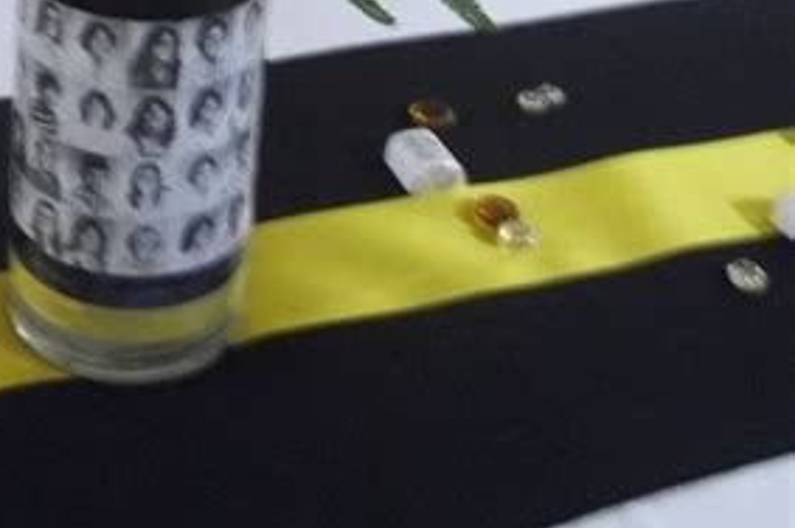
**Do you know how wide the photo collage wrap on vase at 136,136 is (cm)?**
Probably around 9.8 cm.

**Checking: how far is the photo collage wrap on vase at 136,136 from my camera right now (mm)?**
I'd estimate 1158 mm.

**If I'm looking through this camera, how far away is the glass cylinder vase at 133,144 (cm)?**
Around 115.9 cm.

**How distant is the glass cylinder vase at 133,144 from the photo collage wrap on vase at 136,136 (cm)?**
I'd say 0.4 cm.

